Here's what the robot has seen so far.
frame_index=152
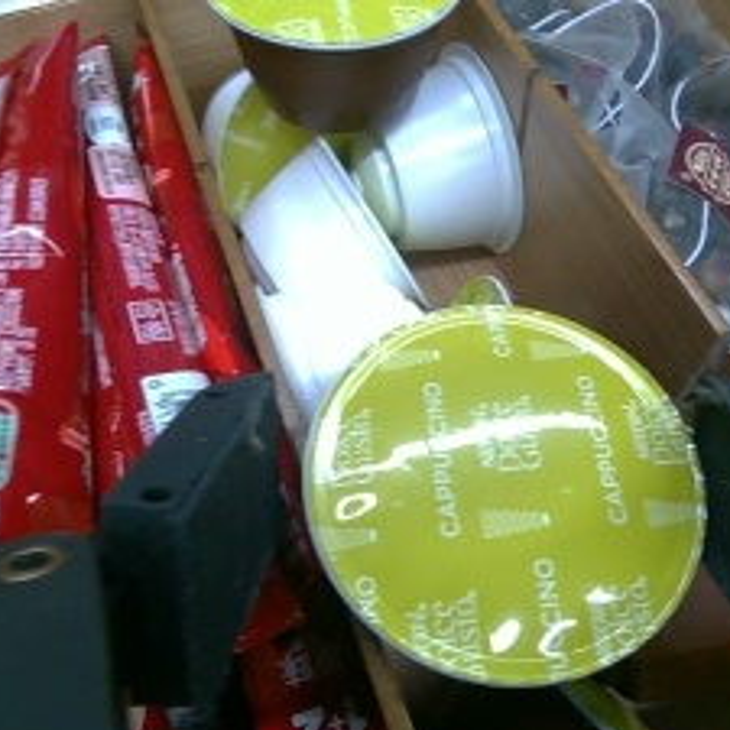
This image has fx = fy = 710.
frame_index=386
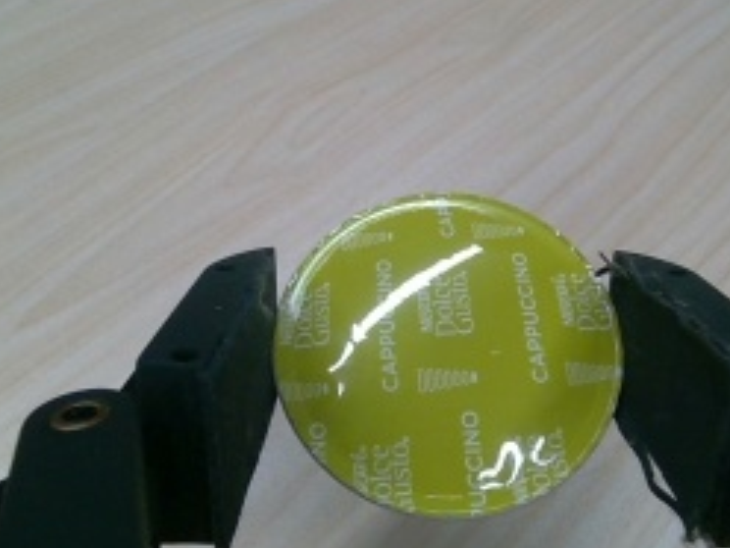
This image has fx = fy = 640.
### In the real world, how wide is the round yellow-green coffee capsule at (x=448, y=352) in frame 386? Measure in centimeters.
A gripper closing on the round yellow-green coffee capsule at (x=448, y=352) in frame 386 needs an opening of about 4.4 cm.

